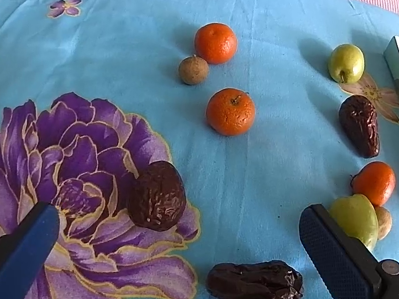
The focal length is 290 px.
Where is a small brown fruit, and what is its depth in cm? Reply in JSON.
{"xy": [194, 71], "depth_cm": 23.4}
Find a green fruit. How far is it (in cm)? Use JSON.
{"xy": [347, 64], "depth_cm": 24.1}
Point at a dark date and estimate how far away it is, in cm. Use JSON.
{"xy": [157, 195], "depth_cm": 15.8}
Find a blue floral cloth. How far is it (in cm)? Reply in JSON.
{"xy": [102, 33], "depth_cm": 27.5}
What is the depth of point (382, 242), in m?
0.167
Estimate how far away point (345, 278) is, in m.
0.069
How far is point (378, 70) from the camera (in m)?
0.279
